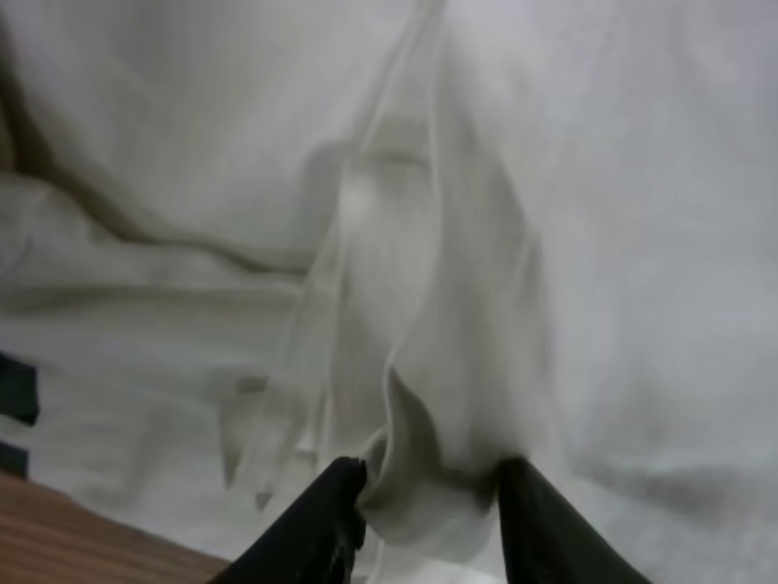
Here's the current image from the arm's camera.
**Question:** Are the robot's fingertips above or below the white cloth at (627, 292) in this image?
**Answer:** below

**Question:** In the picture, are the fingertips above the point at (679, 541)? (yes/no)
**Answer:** yes

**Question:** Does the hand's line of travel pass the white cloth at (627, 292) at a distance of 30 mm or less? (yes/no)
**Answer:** no

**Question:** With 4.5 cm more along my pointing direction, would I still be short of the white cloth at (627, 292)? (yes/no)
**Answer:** no

